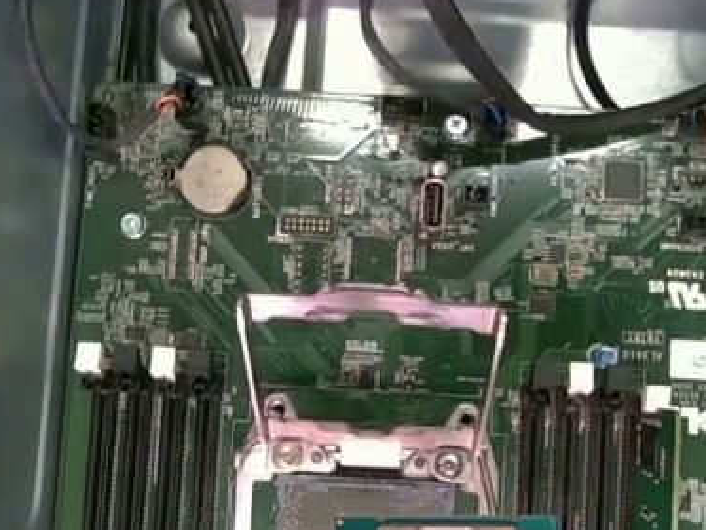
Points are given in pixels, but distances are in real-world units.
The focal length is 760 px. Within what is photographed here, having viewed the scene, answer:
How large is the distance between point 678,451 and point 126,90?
0.19 meters

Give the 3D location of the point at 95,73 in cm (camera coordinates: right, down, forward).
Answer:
(-8.0, -6.0, 24.3)

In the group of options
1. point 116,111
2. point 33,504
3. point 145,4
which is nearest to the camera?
point 33,504

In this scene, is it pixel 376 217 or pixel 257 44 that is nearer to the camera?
pixel 376 217

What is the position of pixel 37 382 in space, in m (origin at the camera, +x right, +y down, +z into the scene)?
(-0.089, 0.033, 0.216)

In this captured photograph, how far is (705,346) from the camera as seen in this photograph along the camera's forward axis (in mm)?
219

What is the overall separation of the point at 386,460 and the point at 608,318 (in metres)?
0.08

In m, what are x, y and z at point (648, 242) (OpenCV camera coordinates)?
(0.090, -0.007, 0.225)

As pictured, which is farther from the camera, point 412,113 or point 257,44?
point 257,44

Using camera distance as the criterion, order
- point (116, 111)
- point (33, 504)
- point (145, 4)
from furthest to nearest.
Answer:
point (145, 4) > point (116, 111) > point (33, 504)

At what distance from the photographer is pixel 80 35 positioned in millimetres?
234

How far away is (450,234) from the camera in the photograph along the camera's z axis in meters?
0.23

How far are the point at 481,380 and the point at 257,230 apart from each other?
0.08 meters

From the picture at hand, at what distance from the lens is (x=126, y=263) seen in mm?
232

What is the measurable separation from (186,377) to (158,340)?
17 millimetres

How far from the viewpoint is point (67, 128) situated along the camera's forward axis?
0.21m

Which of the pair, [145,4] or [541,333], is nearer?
[541,333]

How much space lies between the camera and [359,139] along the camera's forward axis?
233 millimetres

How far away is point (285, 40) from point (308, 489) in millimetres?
143

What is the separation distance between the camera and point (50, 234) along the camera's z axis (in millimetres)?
221

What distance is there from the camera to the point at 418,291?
0.23 meters

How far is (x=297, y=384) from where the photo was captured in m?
0.22

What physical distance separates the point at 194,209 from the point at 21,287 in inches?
2.08
